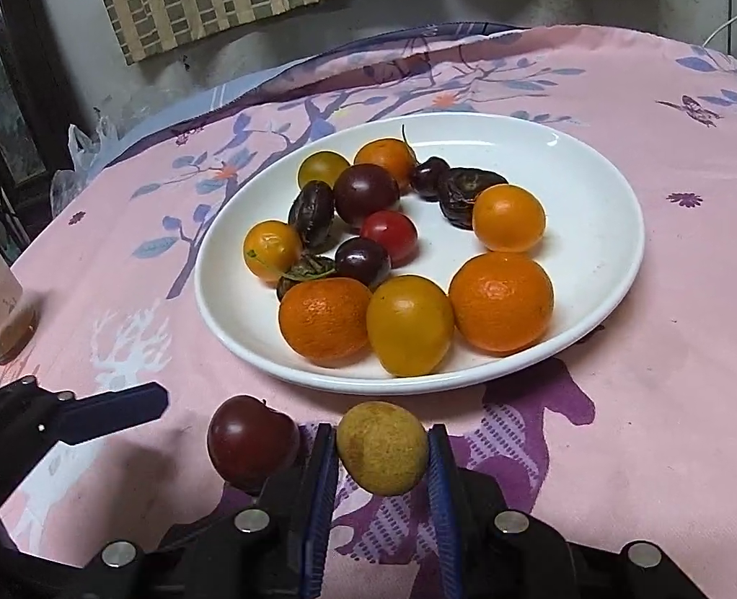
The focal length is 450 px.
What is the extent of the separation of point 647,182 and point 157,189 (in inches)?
18.17

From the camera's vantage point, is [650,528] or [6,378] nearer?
[650,528]

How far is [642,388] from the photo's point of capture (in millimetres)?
162

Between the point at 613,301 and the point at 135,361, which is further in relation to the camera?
the point at 135,361

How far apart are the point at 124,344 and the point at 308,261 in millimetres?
147

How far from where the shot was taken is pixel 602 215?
0.737 feet

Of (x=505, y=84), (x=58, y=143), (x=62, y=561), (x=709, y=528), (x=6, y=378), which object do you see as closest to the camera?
(x=709, y=528)

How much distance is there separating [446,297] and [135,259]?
28.8 centimetres

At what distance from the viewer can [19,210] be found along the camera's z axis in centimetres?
146.1

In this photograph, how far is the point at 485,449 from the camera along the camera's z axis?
0.543 ft

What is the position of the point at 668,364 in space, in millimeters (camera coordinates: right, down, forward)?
(135, 27, 165)

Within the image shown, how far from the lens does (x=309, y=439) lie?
0.606ft

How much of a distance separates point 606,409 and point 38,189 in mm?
1888

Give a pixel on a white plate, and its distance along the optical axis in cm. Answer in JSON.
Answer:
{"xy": [604, 182], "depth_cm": 23.2}

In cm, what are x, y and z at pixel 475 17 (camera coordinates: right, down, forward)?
(24.4, -67.0, 87.6)

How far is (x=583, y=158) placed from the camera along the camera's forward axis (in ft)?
0.826

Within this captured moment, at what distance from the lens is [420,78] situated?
0.497m

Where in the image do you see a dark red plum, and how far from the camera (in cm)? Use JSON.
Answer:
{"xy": [252, 442], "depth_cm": 15.9}

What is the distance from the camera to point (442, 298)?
0.172 metres

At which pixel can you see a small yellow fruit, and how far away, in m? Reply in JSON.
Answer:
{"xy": [378, 457], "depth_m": 0.106}
